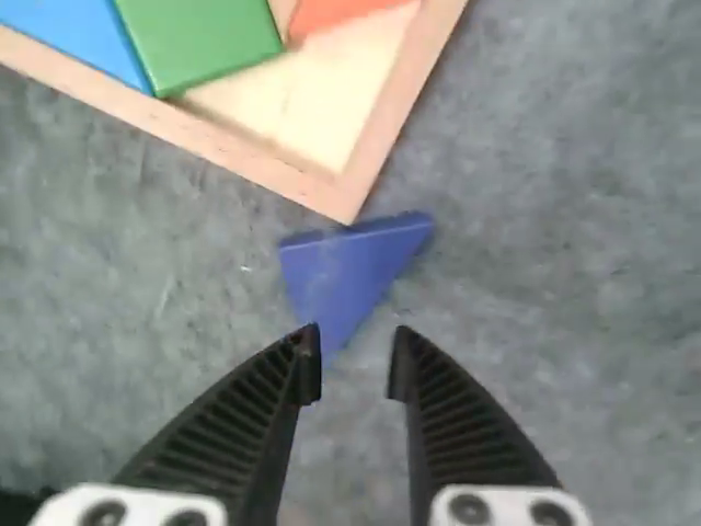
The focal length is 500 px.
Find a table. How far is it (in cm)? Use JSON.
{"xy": [570, 218], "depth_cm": 15.5}
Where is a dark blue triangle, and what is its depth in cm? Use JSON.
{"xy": [347, 269], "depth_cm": 15.4}
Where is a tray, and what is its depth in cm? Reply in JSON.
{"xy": [393, 125], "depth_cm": 13.6}
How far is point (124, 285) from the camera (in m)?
0.16
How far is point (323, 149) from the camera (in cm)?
14.3
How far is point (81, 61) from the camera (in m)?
0.13
